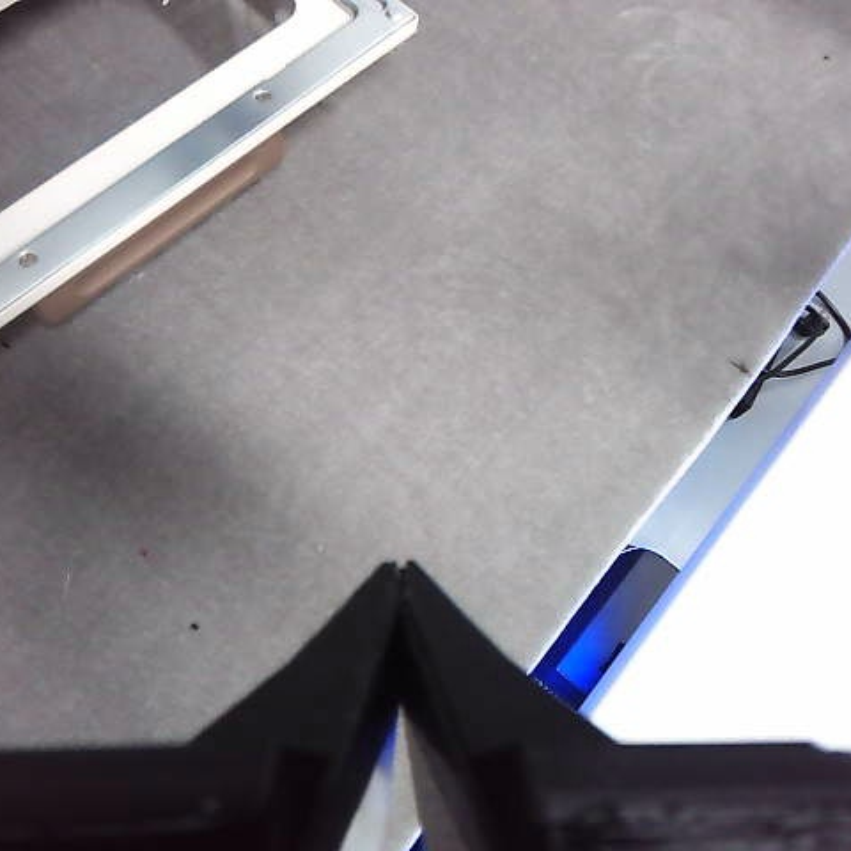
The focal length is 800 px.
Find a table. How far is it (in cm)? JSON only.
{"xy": [493, 320], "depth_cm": 37.6}
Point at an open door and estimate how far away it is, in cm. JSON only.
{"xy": [172, 158], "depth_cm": 33.6}
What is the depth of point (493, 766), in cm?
6.2
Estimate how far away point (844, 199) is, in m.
0.416
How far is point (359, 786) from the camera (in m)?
0.090
